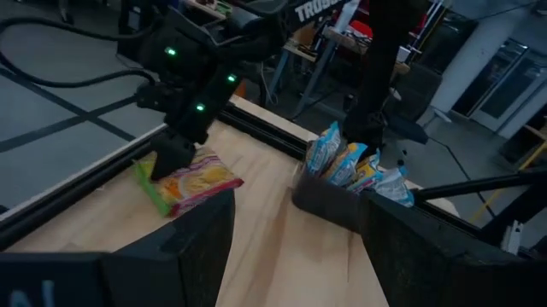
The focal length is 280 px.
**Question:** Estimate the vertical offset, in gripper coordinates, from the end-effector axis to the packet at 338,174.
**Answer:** 13.8 centimetres down.

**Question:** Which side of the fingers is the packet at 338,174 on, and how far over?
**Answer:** 9.8 centimetres right.

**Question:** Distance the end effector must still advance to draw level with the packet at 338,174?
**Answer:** Around 34.4 centimetres.

